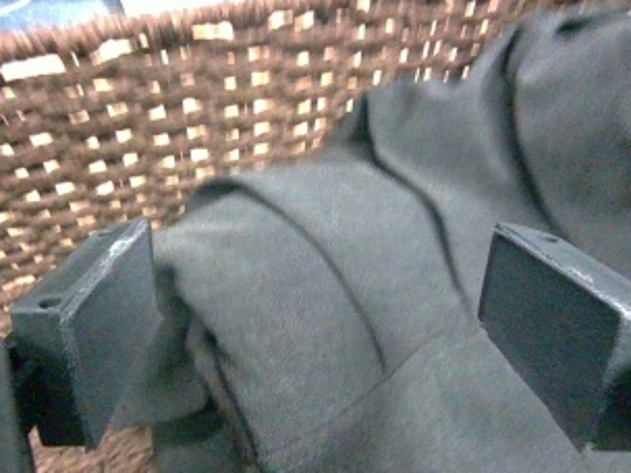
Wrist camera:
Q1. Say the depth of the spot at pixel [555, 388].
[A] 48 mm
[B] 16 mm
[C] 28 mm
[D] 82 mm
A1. [D]

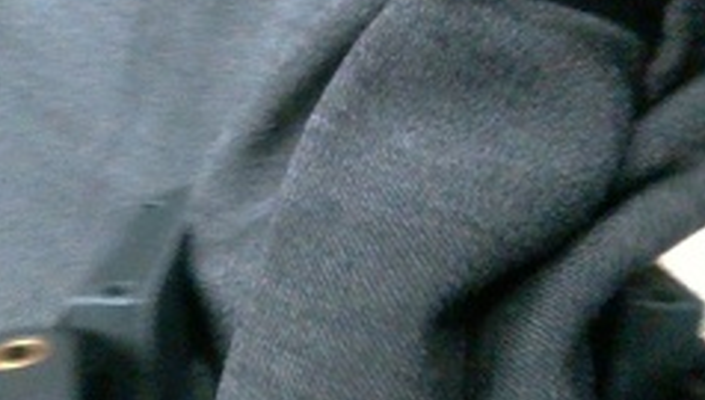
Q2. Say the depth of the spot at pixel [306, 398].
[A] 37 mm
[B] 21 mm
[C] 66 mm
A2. [C]

